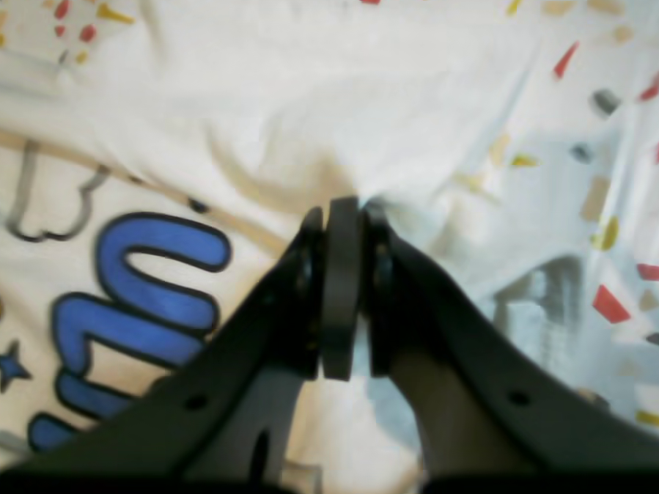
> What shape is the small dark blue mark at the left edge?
It is shaped like a star.
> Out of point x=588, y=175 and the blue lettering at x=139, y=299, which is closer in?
Point x=588, y=175.
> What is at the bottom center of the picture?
It is a black gripper with its jaws pointing up into the view.
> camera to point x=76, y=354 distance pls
7.8 inches.
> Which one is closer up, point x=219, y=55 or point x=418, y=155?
Point x=418, y=155.
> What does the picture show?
A black gripper reaches over white cloth with a bold blue print, lying on a pale surface speckled with red, yellow, tan and grey chips.
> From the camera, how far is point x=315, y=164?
6.5 inches.
